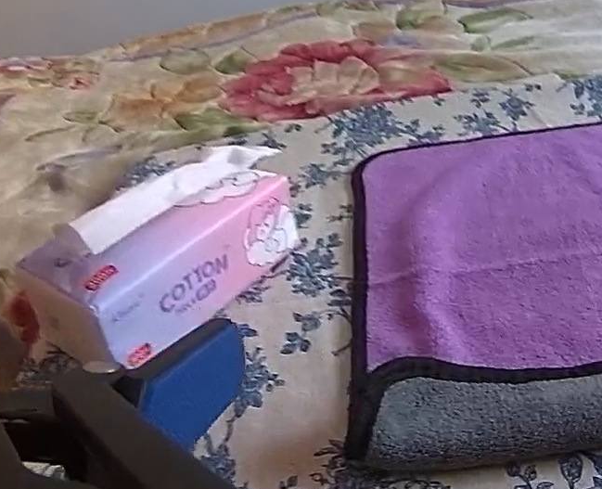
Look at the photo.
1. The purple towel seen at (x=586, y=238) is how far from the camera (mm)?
387 mm.
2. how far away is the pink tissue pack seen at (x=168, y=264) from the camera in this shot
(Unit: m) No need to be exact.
0.36 m.
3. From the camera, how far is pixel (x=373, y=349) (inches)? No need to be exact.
14 in.
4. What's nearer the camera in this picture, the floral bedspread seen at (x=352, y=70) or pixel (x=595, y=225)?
Pixel (x=595, y=225).
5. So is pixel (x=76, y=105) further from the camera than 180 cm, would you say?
Nope.
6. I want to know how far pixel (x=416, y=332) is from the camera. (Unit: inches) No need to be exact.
14 in.
